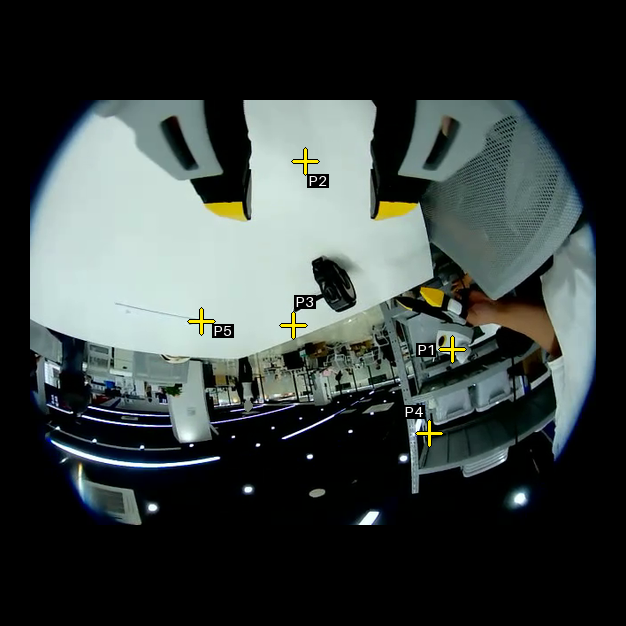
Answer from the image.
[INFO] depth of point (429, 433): 107.4 cm.
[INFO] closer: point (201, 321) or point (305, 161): Point (305, 161).
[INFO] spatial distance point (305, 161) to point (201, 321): 49.3 cm.
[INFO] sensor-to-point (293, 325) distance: 67.5 cm.
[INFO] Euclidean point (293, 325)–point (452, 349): 51.9 cm.
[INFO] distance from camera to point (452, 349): 29.0 cm.
